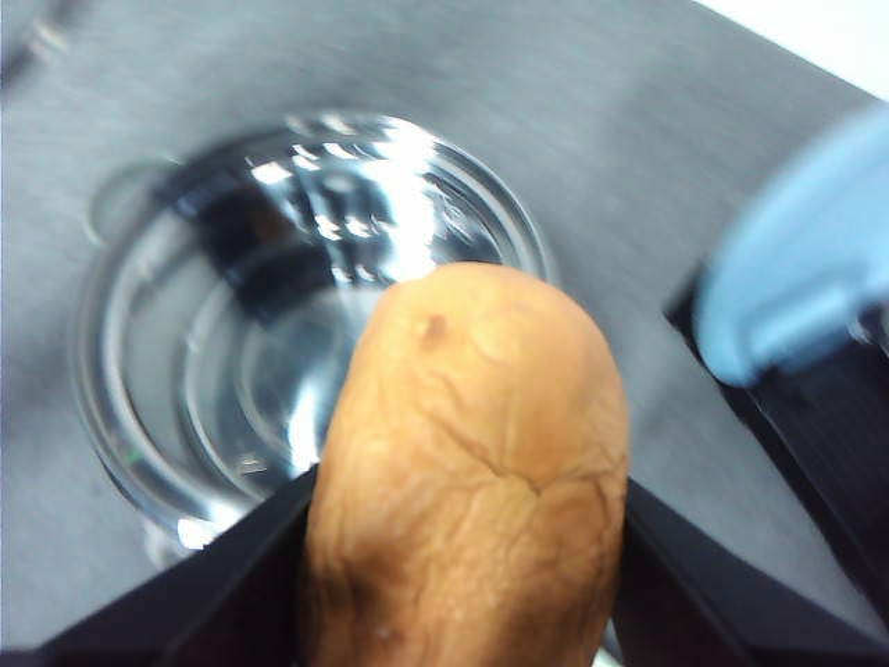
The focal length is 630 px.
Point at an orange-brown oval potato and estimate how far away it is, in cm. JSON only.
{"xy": [467, 510], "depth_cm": 8.5}
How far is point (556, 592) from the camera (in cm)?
8.5
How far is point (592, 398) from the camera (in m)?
0.097
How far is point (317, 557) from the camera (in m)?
0.089
